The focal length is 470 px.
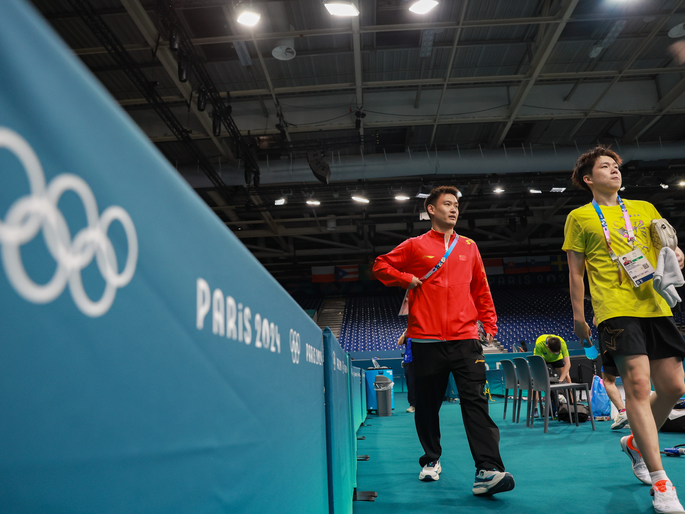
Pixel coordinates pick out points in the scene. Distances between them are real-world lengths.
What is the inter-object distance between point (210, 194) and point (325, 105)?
17.2 ft

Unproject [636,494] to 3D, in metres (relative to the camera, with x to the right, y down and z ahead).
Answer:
(1.30, 1.05, 2.08)

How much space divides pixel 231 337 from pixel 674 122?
12.9m

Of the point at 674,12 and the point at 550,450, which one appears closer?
the point at 550,450

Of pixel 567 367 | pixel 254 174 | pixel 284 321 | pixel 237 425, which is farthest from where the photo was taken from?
pixel 254 174

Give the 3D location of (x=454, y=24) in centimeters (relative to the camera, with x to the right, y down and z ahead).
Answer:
(159, -331, 666)

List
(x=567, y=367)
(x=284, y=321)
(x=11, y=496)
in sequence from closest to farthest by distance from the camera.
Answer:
(x=11, y=496), (x=284, y=321), (x=567, y=367)

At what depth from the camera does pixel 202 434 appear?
1.33ft

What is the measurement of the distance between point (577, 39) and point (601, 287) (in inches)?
277

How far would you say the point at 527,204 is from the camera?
13634 mm

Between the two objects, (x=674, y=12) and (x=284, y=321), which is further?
(x=674, y=12)

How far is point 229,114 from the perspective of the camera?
26.0 ft

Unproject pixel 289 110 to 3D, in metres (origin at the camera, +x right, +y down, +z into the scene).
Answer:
(-1.02, -2.80, 8.97)

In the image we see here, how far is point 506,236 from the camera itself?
19.2m

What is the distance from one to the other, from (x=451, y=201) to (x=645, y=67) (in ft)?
27.5

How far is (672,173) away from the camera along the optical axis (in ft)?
35.5

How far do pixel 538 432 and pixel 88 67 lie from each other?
8.73 metres

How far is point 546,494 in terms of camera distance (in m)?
2.18

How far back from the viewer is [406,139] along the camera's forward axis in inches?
428

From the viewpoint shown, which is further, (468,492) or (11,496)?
(468,492)

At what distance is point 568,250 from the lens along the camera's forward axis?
2.21 m

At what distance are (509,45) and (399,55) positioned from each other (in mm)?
1804

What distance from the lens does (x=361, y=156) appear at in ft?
33.0
